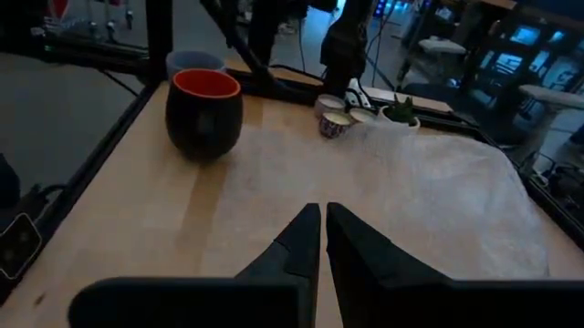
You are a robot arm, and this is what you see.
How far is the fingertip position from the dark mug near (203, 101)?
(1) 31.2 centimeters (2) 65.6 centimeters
1
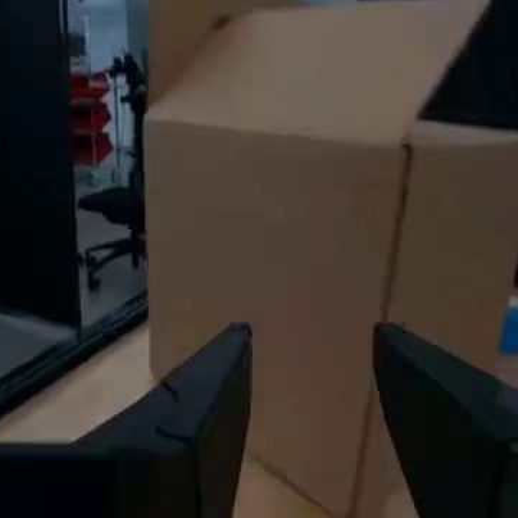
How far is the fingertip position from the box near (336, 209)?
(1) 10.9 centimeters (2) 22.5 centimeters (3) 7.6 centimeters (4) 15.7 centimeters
4
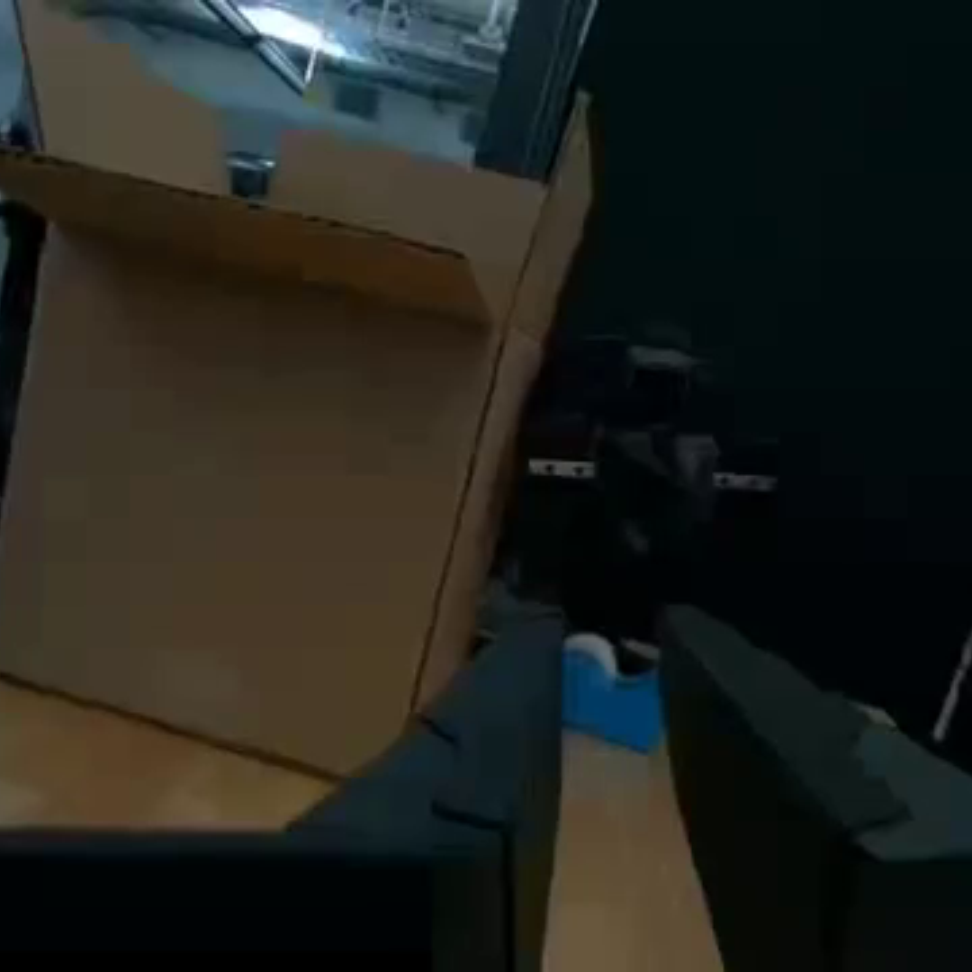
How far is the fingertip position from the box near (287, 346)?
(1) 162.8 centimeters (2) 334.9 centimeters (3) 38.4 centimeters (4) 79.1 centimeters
3
